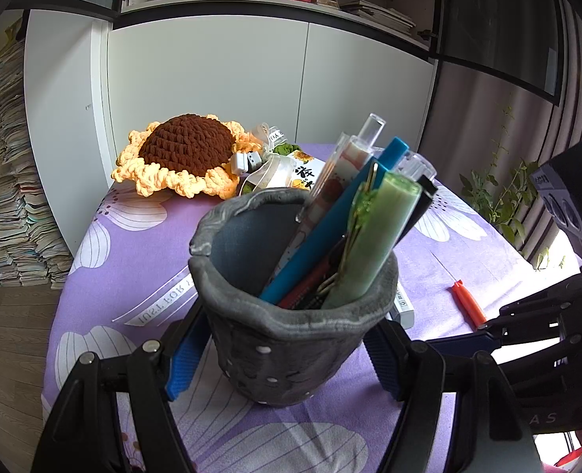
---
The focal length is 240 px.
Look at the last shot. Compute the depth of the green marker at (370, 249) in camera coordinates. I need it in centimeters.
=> 6.1 cm.
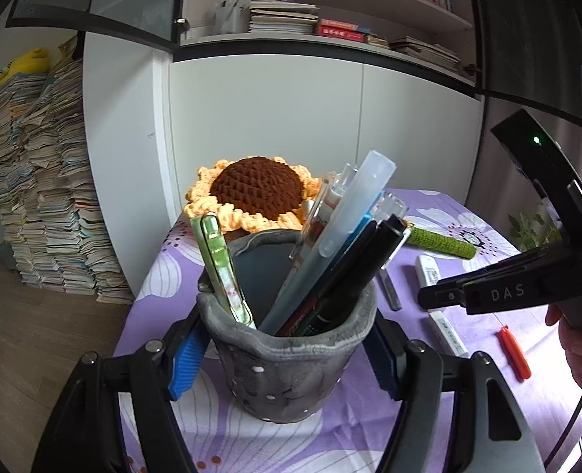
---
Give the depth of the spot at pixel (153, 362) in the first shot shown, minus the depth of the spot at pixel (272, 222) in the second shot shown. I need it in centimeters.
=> -22.1 cm.
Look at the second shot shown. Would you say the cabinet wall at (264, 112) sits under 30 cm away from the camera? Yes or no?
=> No.
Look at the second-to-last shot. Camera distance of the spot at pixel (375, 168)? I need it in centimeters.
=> 6.8 cm.
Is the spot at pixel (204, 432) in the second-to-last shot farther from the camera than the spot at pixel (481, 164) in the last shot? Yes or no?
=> No.
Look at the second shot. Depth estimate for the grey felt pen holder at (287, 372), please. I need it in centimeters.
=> 7.3 cm.
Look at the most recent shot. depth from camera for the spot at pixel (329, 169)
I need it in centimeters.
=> 68.3 cm.
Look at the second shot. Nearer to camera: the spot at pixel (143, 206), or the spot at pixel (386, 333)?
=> The spot at pixel (386, 333).
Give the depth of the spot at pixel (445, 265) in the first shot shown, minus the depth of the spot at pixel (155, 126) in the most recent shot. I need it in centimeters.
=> -25.7 cm.
